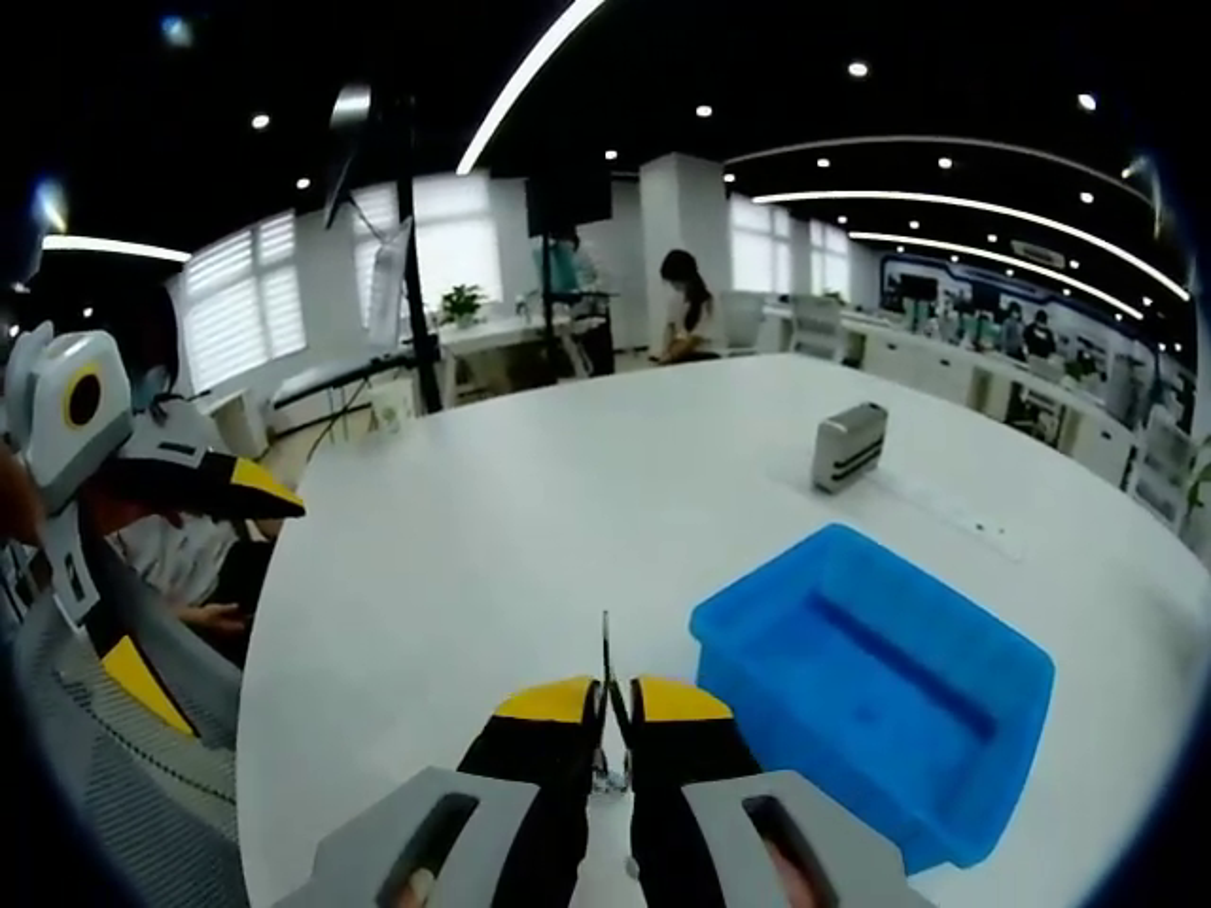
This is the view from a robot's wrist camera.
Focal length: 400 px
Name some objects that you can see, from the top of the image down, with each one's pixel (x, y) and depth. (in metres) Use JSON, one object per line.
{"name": "black monitor", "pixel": [564, 199], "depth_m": 1.499}
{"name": "white window blind", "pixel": [759, 235], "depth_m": 4.688}
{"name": "white window blind", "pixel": [456, 237], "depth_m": 3.624}
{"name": "white window blind", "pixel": [829, 246], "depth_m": 4.879}
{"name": "black monitor", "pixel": [912, 286], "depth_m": 3.642}
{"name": "green potted plant", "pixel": [460, 305], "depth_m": 2.801}
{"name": "white office chair", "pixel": [742, 313], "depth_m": 2.147}
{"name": "white office chair", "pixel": [816, 331], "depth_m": 2.502}
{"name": "gray metal box", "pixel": [848, 443], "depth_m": 0.315}

